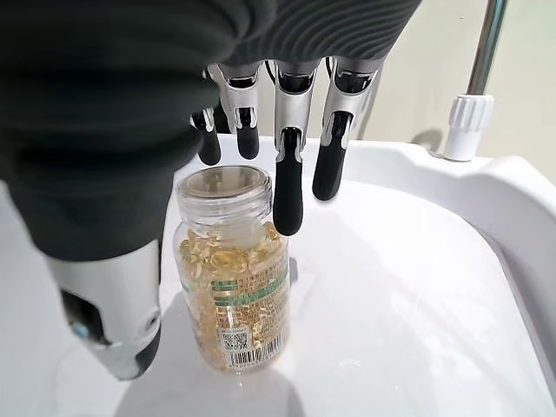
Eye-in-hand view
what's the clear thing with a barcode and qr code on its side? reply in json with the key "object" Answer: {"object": "bottle of softgel capsules"}
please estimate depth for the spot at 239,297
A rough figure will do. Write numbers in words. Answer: Eleven centimetres
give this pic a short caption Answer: robot hand over a capsule bottle
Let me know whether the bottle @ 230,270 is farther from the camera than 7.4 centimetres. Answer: Yes
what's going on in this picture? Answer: a black and silver robot hand hangs over a clear bottle of golden capsules standing on a glossy white surface.
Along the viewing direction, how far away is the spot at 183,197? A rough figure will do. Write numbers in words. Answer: Eleven centimetres
